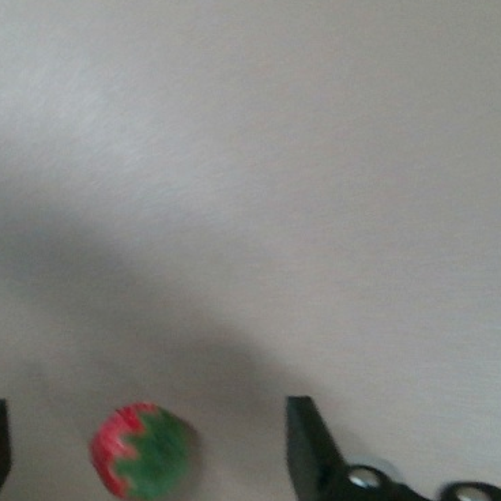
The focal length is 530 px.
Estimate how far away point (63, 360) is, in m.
0.204
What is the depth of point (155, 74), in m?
0.218
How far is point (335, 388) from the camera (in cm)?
17.8
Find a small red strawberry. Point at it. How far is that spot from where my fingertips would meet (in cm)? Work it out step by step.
Where the fingertips would meet: pixel (148, 414), depth ≈ 16.4 cm
Small red strawberry: pixel (139, 448), depth ≈ 17.2 cm
Forward = object depth - fingertip depth = 17.2 - 16.4 = 0.8 cm
Right of the fingertips ≈ -0.4 cm
Down from the fingertips ≈ 1.4 cm
Total distance = √(forward² + right² + down²) = √(0.8² + (-0.4)² + 1.4²) = 1.7 cm
